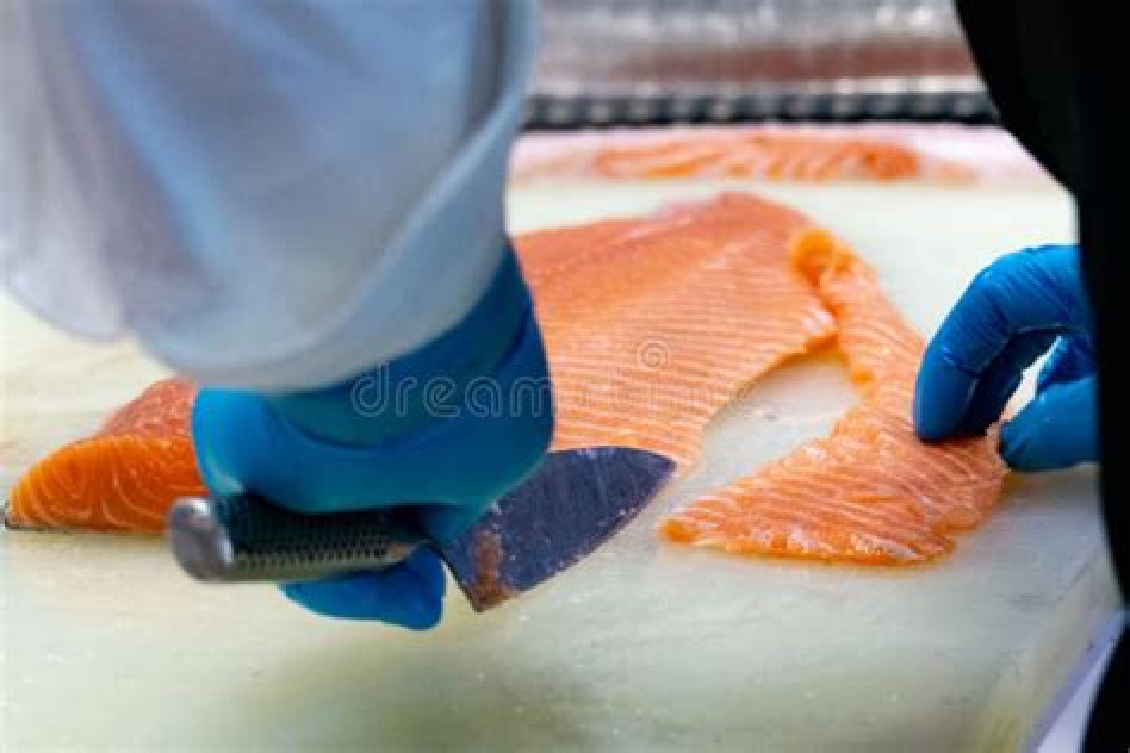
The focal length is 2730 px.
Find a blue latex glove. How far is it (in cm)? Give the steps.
Location: (394, 444)
Edges: (213, 492), (547, 372)
Span in pixels = sqrt((547 - 213)^2 + (492 - 372)^2) = 355 px
Real span ≈ 13.9 cm
Depth = focal length * real span / span in pixels = 2730 * 13.9 / 355 = 106.9 cm
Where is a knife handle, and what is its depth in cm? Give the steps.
Location: (282, 542)
Edges: (170, 537), (427, 542)
Span in pixels = sqrt((427 - 170)^2 + (542 - 537)^2) = 257 px
Real span ≈ 10.0 cm
Depth = focal length * real span / span in pixels = 2730 * 10.0 / 257 = 106.2 cm
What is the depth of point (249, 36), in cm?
98.6
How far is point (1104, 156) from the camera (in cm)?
97.3
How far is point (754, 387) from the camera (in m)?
1.537
